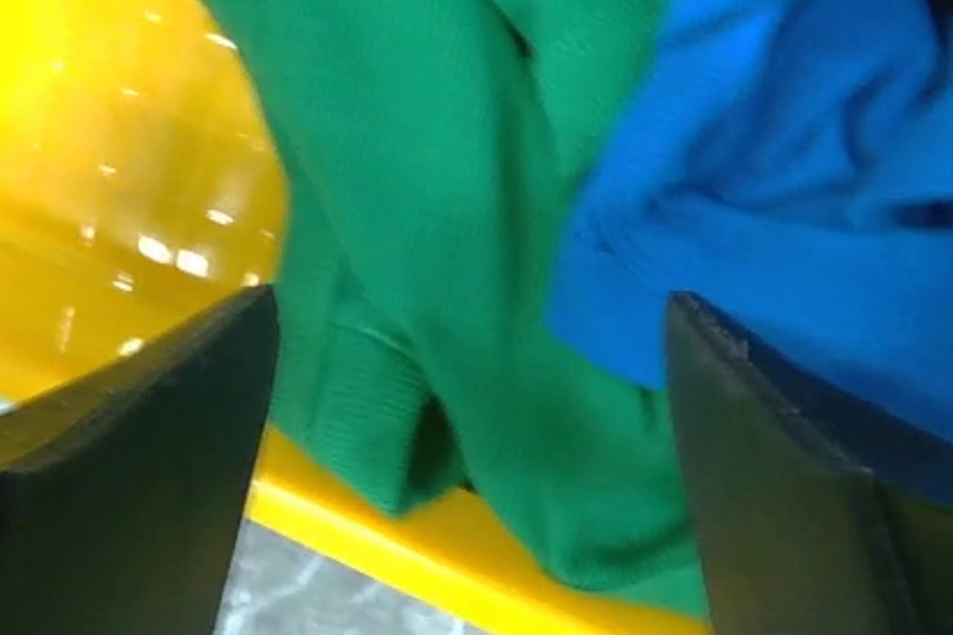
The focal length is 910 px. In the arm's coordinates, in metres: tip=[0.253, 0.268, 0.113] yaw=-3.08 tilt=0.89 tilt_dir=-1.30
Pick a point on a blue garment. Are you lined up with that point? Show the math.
Blue garment: at (933, 33)
Where the gripper would land if lowered straight down: (518, 290)
Gap right in the picture: about 0.078 m
Gap up in the picture: about 0.049 m
Picture right, in the arm's axes = (cos(yaw), sin(yaw)) = (cos(-3.08), sin(-3.08)) = (-0.998, -0.062)
Picture up, in the arm's axes = (-sin(yaw), cos(yaw)) = (0.062, -0.998)
Move = gap right * picture right + gap up * picture up = 0.078 * (-0.998, -0.062) + 0.049 * (0.062, -0.998) = (-0.075, -0.054) m
Goal = tip + move = (0.253, 0.268) + (-0.075, -0.054) = (0.178, 0.214) m
Length of the move = sqrt((-0.075)^2 + (-0.054)^2) = 0.092 m
Lined up (within 0.02 m)? 0.092 >= 0.02, so no
